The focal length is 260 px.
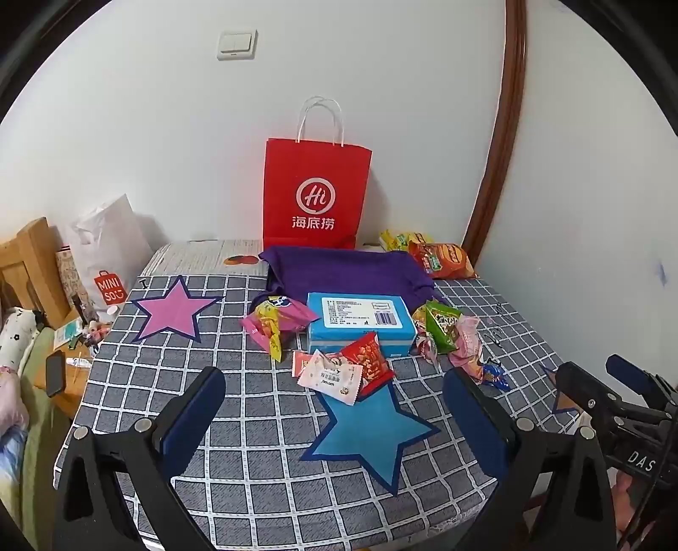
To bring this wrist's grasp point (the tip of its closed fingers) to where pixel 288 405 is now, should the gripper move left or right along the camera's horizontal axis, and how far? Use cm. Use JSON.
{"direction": "left", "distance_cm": 5.7}

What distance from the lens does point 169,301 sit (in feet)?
1.366

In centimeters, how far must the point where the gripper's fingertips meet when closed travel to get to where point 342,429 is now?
19.5

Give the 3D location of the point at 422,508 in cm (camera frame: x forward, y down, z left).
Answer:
(19.7, 22.9, -9.4)

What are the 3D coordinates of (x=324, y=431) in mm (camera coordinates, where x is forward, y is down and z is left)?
(274, 160, 12)

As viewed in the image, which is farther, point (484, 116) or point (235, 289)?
point (484, 116)

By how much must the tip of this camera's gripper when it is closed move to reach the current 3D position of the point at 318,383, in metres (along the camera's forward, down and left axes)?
(0.191, 0.080, 0.022)

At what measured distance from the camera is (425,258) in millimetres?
614

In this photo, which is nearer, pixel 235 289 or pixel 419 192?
pixel 235 289

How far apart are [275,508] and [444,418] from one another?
0.242 metres

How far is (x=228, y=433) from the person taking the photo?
9.88 inches

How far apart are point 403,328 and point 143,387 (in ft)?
1.249

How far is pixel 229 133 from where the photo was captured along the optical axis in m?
0.496

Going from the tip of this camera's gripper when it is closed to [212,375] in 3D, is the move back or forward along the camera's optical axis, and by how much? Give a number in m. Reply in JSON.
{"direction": "back", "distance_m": 0.037}

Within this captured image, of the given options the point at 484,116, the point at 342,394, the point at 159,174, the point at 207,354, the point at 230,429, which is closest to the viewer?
the point at 230,429

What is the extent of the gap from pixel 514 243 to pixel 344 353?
69.5cm

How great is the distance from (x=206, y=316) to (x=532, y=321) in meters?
0.848

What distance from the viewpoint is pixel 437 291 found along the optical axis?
573mm

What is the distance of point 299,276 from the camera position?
0.543 m

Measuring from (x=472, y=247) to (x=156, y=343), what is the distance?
956 millimetres

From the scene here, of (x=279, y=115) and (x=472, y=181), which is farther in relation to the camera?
(x=472, y=181)

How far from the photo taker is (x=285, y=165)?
0.486 metres

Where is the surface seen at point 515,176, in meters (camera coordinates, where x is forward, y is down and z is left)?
(0.623, -0.376, -0.577)

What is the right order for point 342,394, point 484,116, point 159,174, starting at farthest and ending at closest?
1. point 484,116
2. point 159,174
3. point 342,394

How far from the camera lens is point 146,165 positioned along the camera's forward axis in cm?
47.2

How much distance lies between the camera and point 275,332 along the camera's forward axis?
0.354m

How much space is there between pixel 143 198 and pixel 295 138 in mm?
433
